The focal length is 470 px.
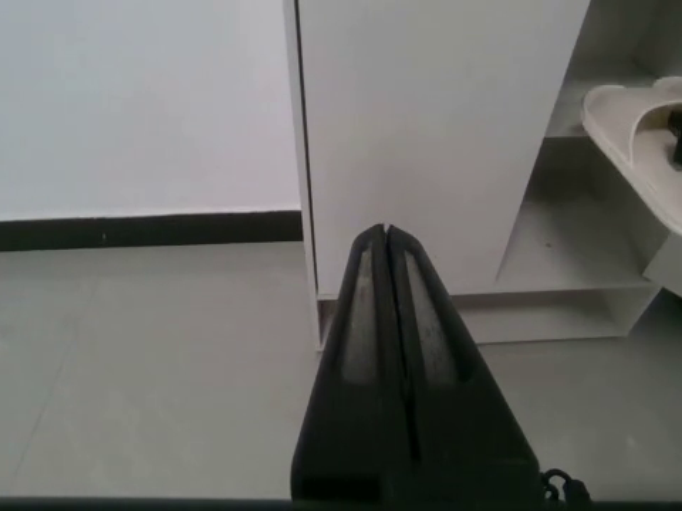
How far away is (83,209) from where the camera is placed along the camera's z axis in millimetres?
627

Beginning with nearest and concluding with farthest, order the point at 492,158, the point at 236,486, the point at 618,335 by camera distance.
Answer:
the point at 492,158, the point at 236,486, the point at 618,335

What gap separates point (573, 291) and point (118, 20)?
0.624 m

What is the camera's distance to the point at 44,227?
634mm

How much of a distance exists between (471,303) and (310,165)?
32.5 centimetres

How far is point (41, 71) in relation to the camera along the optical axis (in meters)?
0.506

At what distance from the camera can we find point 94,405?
52.8 cm

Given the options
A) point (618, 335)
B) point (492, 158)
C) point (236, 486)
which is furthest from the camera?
point (618, 335)

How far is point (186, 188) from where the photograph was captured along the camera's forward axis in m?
0.615

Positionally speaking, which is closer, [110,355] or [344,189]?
[344,189]

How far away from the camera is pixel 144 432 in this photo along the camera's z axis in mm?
507

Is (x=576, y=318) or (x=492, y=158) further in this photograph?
(x=576, y=318)

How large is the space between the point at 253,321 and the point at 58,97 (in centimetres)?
34.3

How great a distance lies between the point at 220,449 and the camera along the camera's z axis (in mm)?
494

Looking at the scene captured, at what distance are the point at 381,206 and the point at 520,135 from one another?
124mm

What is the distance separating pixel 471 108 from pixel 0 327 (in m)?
0.622

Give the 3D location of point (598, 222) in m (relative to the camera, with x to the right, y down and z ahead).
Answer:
(0.314, -0.041, 0.556)

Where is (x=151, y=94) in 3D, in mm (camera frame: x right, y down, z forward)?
(-216, -184, 528)

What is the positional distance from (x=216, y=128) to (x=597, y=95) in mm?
406

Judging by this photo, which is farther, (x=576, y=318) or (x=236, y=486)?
(x=576, y=318)

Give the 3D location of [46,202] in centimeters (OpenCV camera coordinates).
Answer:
(-39.3, -7.1, 61.8)

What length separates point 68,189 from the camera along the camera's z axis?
23.89 inches

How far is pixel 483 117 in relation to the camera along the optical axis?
0.345 metres
